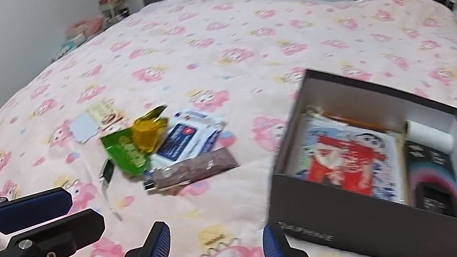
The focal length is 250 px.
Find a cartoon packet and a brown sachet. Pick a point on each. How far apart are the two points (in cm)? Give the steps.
Cartoon packet: pixel (349, 157), depth: about 31.3 cm
Brown sachet: pixel (194, 171), depth: about 36.9 cm
Difference across the image: about 21.9 cm
Depth difference = 36.9 - 31.3 = 5.6 cm
Straight-line distance = sqrt(difference across the image^2 + depth difference^2) = sqrt(21.9^2 + 5.6^2) = 22.6 cm
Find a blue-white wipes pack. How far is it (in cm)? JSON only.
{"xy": [184, 136], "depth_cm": 42.3}
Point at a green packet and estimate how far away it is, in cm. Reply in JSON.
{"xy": [127, 152], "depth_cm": 41.9}
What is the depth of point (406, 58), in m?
0.544
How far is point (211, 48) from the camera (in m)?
0.678
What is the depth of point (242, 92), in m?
0.502
